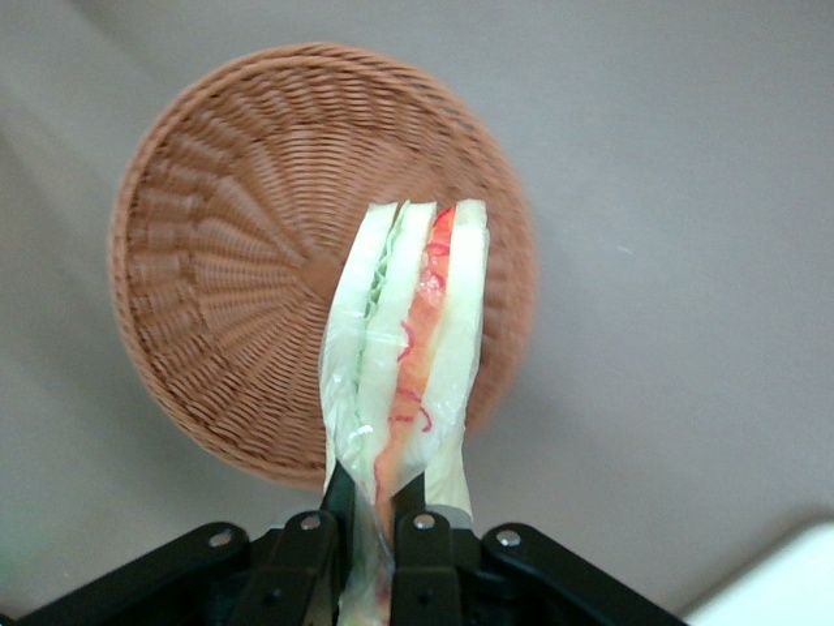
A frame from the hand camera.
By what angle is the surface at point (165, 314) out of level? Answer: approx. 59°
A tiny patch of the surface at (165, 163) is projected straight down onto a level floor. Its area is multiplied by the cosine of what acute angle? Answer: approx. 58°
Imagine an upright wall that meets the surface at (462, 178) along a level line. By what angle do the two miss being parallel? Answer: approx. 31°
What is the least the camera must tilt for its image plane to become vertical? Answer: approx. 79°
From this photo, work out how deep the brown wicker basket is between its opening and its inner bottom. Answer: approx. 43 mm
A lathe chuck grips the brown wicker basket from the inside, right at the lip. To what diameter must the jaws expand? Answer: approx. 272 mm
